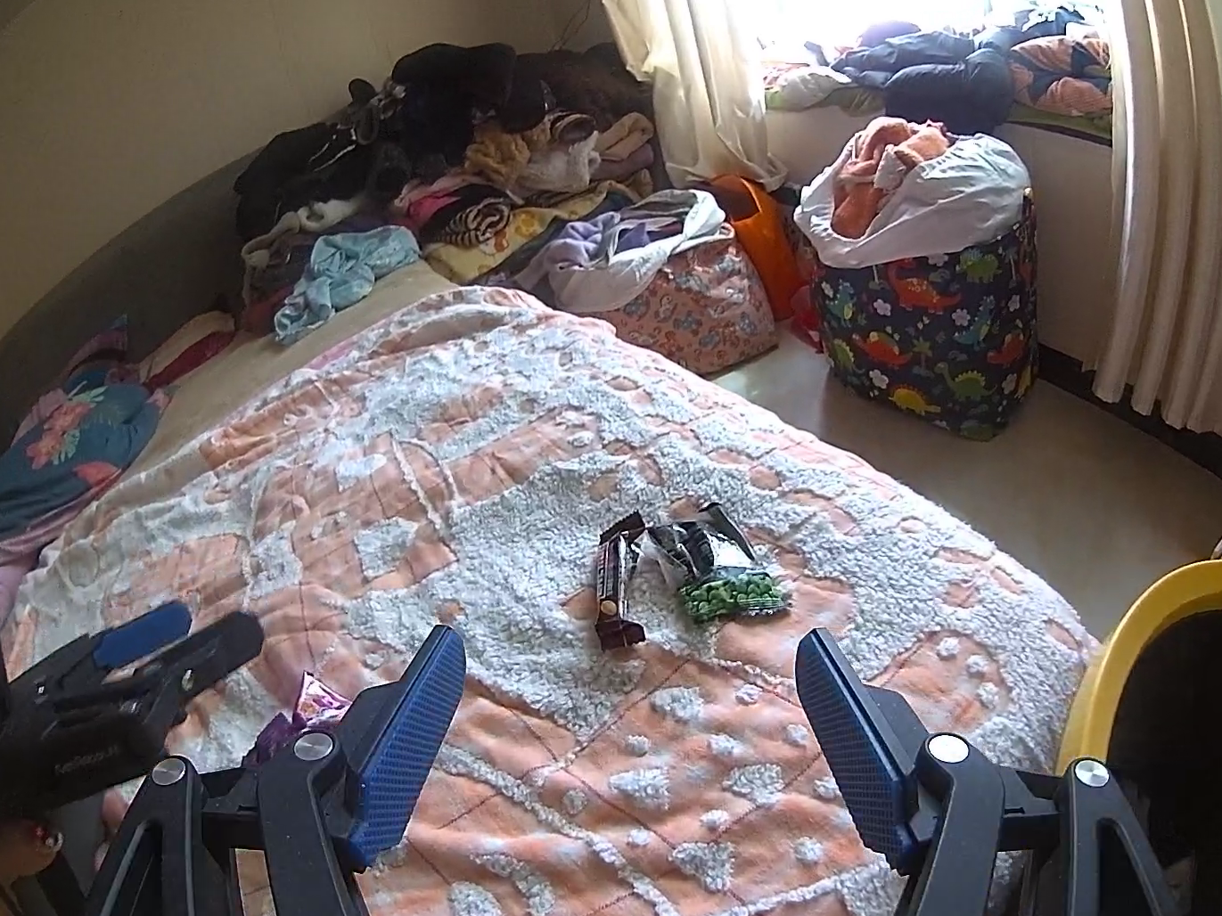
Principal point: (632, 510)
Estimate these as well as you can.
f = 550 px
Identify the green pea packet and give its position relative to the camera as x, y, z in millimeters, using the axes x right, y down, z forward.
[36, 29, 264]
